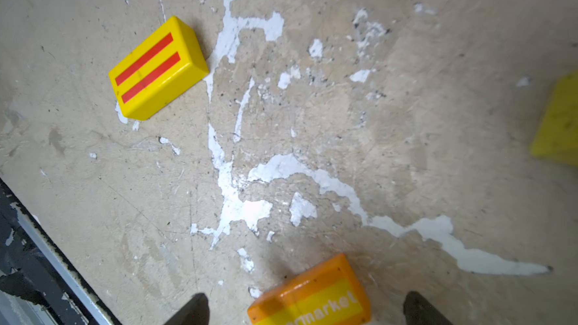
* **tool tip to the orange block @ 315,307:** 1.4 cm
